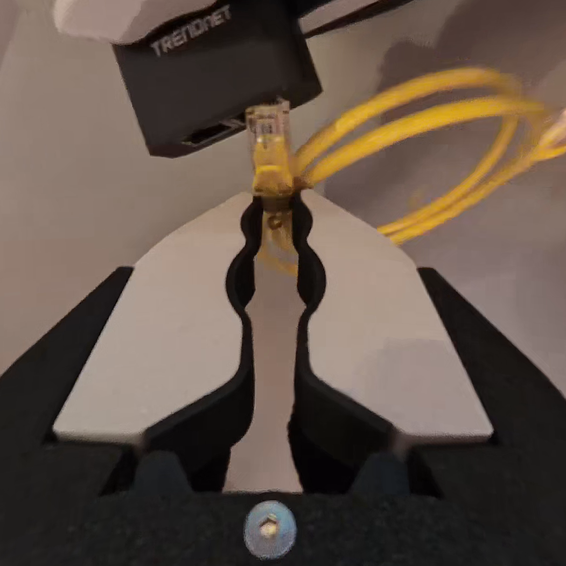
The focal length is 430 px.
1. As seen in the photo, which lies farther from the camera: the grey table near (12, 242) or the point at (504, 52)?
The grey table near (12, 242)
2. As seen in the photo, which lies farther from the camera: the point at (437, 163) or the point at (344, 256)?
The point at (437, 163)
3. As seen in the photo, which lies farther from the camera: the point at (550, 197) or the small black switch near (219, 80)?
The point at (550, 197)
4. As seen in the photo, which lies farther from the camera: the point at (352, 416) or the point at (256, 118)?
The point at (256, 118)
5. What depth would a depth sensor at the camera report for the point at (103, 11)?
4.0 in
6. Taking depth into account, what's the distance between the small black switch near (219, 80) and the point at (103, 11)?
1.3 in
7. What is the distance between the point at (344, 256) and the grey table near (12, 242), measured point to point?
12.5 in
